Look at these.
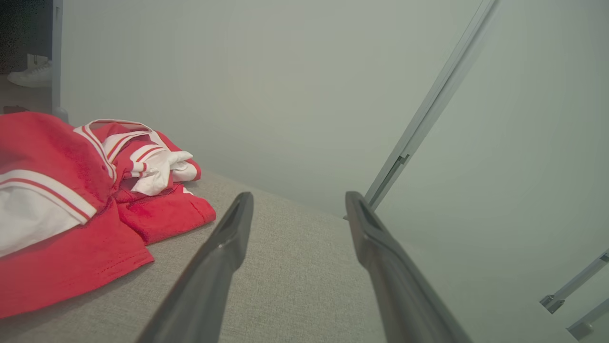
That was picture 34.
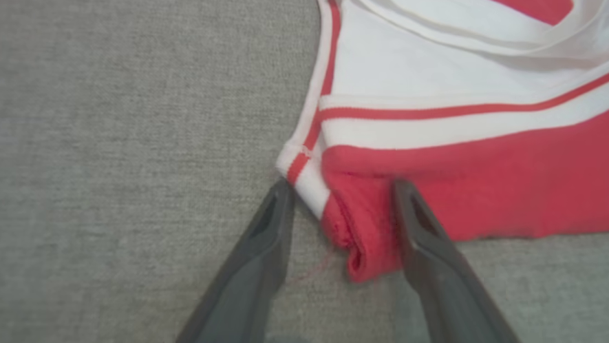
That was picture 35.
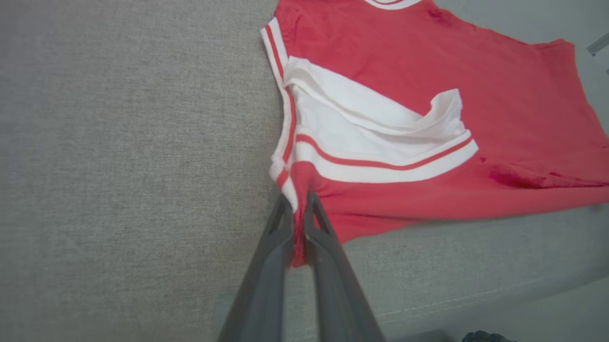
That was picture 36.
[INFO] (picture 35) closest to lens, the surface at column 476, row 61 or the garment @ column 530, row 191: the garment @ column 530, row 191
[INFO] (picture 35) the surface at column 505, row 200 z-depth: 4.1 inches
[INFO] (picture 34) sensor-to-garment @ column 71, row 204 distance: 7.7 inches
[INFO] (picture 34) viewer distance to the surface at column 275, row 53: 22.7 inches
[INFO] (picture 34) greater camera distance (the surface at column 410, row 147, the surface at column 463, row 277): the surface at column 410, row 147
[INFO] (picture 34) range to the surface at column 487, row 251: 34.5 inches
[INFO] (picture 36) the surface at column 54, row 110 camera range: 4.9 inches
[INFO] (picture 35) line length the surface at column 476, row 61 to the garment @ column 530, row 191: 2.3 inches
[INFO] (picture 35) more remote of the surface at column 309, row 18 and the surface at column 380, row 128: the surface at column 309, row 18
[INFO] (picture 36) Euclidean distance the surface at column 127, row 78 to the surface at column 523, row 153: 12.6 inches
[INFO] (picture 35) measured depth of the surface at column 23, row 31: 4.8 inches
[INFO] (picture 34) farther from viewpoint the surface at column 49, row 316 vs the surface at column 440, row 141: the surface at column 440, row 141
